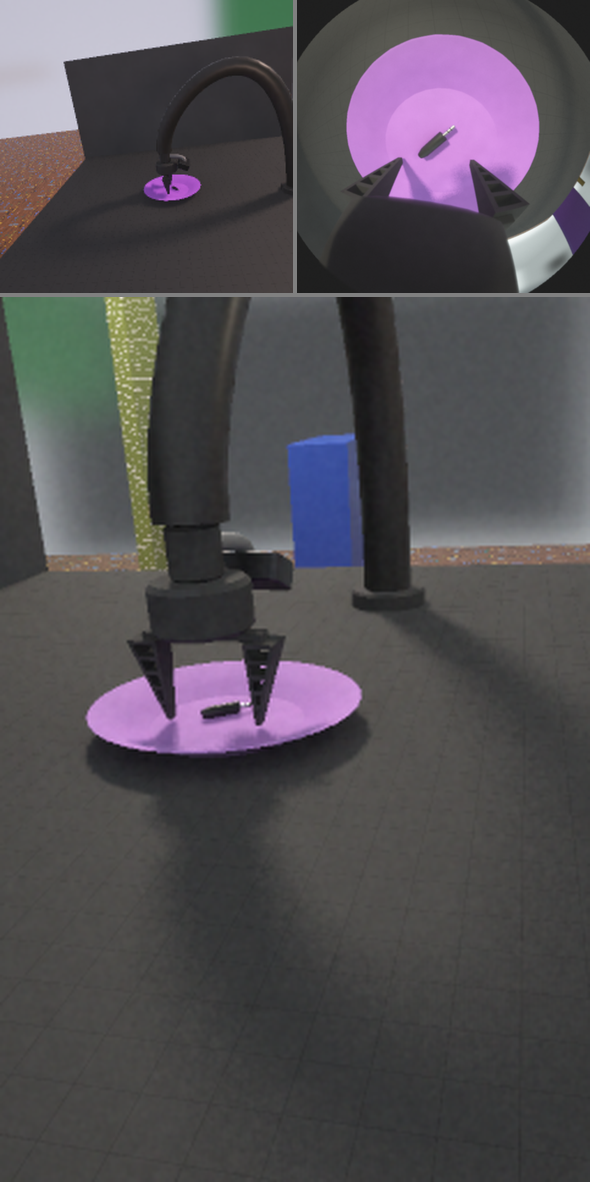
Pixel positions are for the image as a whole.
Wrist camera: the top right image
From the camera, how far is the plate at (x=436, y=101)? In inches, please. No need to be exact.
3 in.
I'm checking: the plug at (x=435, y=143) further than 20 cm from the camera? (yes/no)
No.
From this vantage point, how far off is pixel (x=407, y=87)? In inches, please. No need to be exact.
3 in.
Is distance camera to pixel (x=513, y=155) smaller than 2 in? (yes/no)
No.
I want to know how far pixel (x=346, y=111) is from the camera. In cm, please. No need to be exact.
9 cm.
